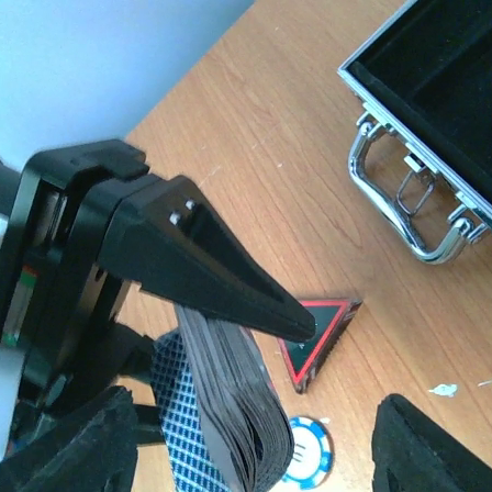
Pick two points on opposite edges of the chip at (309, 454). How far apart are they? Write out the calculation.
Physical size: about 4.0 cm
Edge pixels: (304, 490), (315, 418)
Size in the image = sqrt((315 - 304)^2 + (490 - 418)^2) = 73 px
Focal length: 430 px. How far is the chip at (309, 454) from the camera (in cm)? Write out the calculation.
Distance = focal length * physical size / size in the image = 430 * 4.0 / 73 = 23.6 cm
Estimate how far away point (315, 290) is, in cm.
28.7
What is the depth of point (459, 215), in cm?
21.6
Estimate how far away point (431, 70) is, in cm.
26.8
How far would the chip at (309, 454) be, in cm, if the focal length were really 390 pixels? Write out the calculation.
Distance = focal length * physical size / size in the image = 390 * 4.0 / 73 = 21.4 cm
